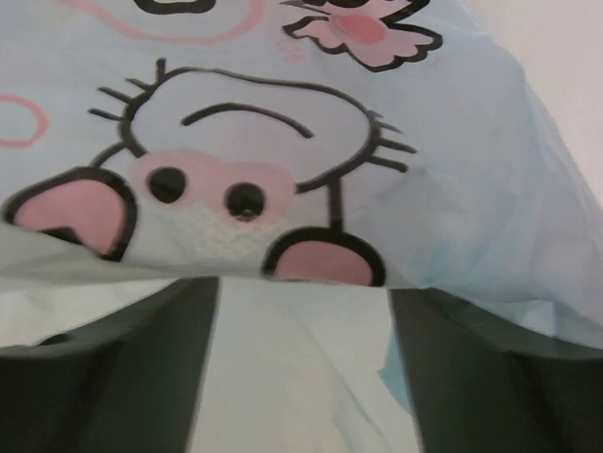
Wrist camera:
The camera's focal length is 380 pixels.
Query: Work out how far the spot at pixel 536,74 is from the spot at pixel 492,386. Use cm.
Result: 23.6 cm
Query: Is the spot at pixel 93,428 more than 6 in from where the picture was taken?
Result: nope
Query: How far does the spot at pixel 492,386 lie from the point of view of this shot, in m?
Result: 0.069 m
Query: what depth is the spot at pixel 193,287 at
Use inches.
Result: 4.8 in
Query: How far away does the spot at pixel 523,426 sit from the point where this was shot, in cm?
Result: 6.2 cm
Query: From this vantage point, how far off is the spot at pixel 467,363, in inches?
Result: 3.1 in
